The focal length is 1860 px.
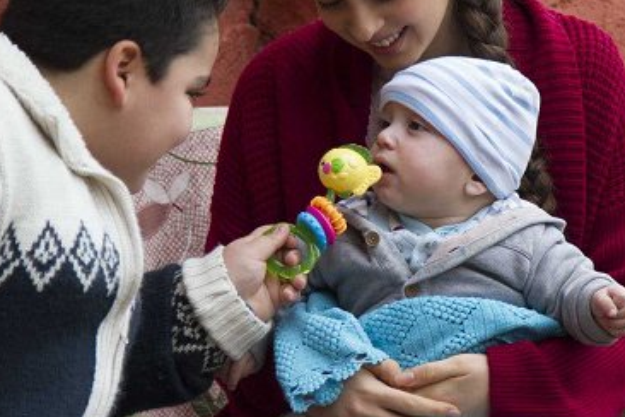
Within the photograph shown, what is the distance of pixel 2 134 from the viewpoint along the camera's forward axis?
2357 millimetres

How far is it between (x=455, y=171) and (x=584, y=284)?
0.90 ft

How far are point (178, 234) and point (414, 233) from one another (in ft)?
3.56

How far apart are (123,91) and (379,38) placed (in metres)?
0.69

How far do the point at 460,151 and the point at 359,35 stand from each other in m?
0.29

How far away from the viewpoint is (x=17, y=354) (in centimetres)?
240

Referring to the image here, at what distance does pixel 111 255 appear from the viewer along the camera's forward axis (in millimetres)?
2490

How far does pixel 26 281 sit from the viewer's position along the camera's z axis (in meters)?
2.37

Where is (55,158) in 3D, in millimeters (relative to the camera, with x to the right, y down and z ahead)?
(-335, -66, 2445)

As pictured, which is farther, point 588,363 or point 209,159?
point 209,159

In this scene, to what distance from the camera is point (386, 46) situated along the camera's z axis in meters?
3.12

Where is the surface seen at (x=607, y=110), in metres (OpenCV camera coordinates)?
(0.51, -0.17, 3.20)

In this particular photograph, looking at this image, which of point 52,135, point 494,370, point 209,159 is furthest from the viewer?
point 209,159

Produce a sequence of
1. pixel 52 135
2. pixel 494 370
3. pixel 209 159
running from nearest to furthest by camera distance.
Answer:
1. pixel 52 135
2. pixel 494 370
3. pixel 209 159

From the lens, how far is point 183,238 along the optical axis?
398 centimetres

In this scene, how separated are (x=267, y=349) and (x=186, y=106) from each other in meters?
0.59

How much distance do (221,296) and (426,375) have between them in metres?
0.35

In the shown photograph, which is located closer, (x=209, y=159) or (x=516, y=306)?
(x=516, y=306)

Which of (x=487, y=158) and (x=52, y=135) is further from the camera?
(x=487, y=158)

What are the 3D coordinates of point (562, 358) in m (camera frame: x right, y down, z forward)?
(0.40, 0.24, 2.97)

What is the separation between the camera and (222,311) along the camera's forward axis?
9.23 ft

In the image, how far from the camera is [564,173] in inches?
124

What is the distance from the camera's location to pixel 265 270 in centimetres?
285
